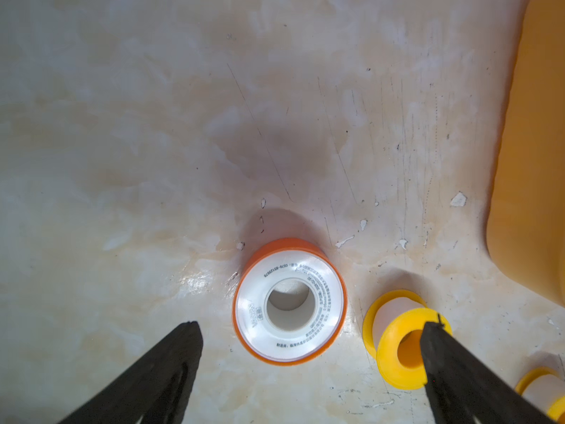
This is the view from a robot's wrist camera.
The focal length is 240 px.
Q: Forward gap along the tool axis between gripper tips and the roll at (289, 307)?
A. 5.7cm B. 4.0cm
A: A. 5.7cm
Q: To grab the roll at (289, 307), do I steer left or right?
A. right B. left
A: B. left
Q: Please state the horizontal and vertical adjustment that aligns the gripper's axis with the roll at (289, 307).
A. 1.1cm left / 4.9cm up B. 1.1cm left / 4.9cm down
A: B. 1.1cm left / 4.9cm down
